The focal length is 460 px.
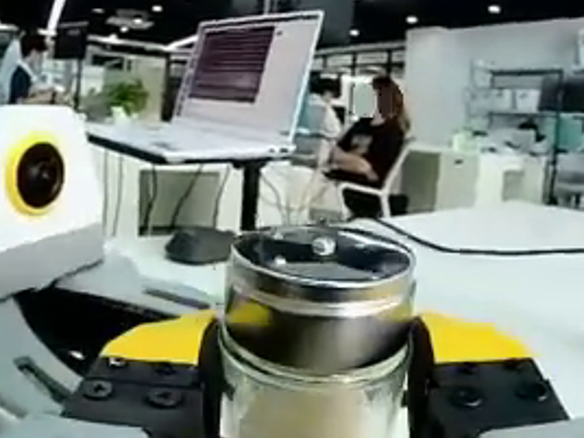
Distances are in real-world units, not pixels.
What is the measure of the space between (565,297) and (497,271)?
112mm

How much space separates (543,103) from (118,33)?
5154mm

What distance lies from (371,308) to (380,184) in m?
2.500

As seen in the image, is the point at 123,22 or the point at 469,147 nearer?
the point at 469,147

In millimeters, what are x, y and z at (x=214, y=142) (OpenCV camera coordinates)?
(-123, -118, 714)

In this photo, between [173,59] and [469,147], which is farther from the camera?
[173,59]

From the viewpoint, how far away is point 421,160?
3835 millimetres

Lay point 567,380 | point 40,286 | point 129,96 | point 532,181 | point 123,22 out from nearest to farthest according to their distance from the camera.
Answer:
point 40,286, point 567,380, point 129,96, point 532,181, point 123,22

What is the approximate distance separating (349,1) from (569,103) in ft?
7.906

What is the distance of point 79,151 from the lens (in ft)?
0.499

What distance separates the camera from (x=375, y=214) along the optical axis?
100.54 inches

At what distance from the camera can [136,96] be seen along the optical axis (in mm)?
2838

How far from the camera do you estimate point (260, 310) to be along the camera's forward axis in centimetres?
9.6

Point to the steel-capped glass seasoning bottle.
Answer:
[314, 378]

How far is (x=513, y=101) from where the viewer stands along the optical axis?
4.935 m

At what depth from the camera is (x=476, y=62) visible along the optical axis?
513.5cm

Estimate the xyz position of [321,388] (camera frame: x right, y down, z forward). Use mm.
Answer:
(6, 37, 95)

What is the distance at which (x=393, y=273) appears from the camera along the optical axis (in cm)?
9.8
